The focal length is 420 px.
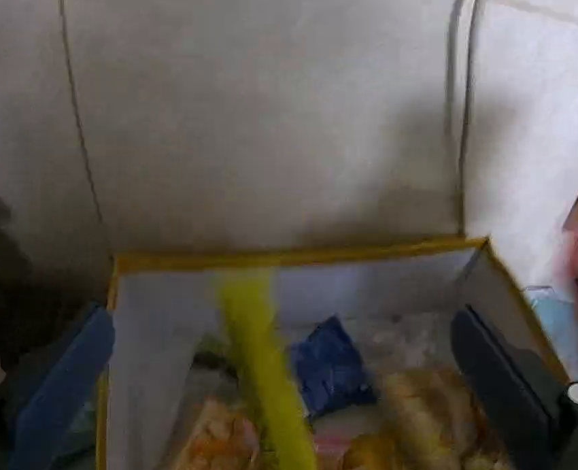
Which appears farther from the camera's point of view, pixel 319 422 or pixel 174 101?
pixel 319 422

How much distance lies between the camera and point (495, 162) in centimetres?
32.3

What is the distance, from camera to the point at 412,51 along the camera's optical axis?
0.245 metres

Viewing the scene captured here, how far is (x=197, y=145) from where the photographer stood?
0.274 meters

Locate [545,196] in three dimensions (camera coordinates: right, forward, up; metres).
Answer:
(0.259, 0.365, 0.032)

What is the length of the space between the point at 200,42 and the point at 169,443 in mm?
295

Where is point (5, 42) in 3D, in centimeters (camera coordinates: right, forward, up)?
(-18.0, 19.8, 11.6)

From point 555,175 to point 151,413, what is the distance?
429 millimetres

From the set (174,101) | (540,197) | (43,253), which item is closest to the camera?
(174,101)

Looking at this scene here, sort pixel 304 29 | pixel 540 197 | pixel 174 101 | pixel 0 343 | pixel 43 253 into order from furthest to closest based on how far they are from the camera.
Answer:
1. pixel 540 197
2. pixel 43 253
3. pixel 0 343
4. pixel 174 101
5. pixel 304 29

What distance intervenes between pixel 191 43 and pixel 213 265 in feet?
0.545

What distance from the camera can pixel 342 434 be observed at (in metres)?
0.306

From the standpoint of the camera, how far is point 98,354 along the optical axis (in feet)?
0.317

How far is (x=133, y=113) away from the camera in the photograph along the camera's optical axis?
9.87 inches

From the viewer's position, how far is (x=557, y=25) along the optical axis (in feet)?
0.780

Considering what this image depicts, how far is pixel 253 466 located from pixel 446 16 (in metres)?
0.330

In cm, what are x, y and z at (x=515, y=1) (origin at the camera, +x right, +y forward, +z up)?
(15.9, 22.3, 15.5)

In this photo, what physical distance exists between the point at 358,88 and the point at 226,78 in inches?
3.41

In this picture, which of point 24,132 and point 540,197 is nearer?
point 24,132

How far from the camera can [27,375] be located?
0.239 feet

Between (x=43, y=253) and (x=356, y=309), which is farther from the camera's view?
(x=356, y=309)

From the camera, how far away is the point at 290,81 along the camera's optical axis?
0.251 m

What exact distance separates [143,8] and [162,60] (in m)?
0.035
